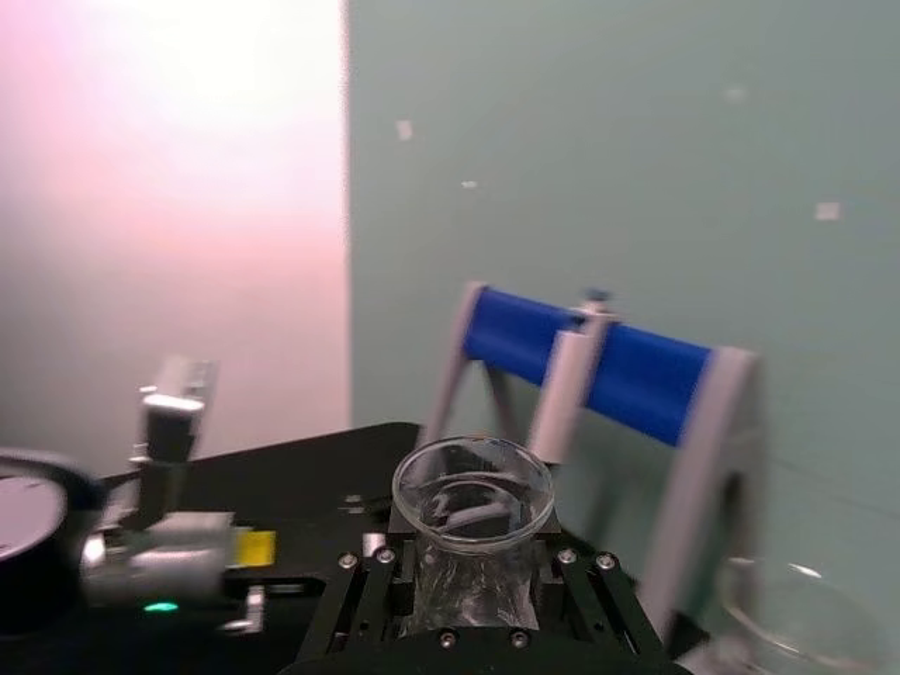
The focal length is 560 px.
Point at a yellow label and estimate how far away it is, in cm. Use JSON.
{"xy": [255, 544], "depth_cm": 35.0}
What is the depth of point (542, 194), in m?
0.596
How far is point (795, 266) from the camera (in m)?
0.387
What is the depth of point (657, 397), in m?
0.380
